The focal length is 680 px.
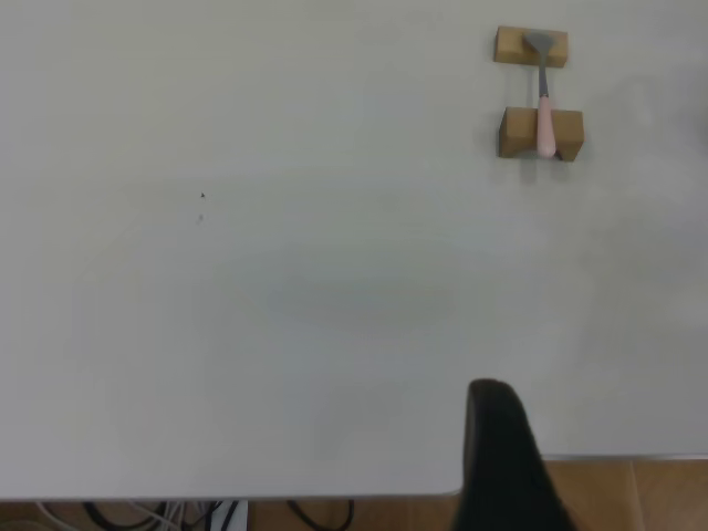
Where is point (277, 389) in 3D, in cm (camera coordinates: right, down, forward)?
(-5.9, 8.2, 47.5)

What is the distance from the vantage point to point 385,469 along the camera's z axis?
453mm

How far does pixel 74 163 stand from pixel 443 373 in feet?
1.120

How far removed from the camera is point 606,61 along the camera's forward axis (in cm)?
60.2

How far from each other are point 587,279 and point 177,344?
30.7cm

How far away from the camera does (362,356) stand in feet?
1.593

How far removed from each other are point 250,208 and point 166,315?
0.351 ft

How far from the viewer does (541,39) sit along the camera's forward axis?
594mm

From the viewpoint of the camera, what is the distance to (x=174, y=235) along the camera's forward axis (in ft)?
1.735

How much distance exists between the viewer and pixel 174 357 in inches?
19.11

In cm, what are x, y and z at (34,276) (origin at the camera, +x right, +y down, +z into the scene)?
(-24.5, 0.2, 51.4)

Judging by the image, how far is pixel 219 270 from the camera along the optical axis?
515 millimetres

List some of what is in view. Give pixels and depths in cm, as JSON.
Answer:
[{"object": "spoon", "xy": [543, 105], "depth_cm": 54.1}]

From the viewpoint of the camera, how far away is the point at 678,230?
53.0 cm

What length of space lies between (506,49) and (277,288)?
29.3 centimetres

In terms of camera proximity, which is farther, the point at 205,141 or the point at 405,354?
the point at 205,141

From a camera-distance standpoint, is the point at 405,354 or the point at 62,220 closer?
the point at 405,354

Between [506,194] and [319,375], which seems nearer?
[319,375]
